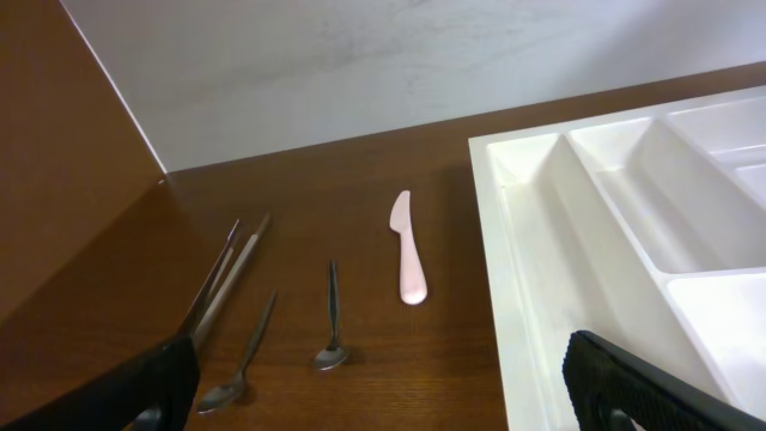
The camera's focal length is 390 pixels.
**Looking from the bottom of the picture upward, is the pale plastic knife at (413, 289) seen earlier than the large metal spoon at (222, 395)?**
No.

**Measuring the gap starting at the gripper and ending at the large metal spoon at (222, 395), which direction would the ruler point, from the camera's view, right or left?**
Left.

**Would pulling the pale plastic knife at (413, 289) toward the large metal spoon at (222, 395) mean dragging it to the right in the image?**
No.

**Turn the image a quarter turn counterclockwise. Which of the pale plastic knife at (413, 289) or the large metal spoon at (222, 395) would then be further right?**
The large metal spoon.

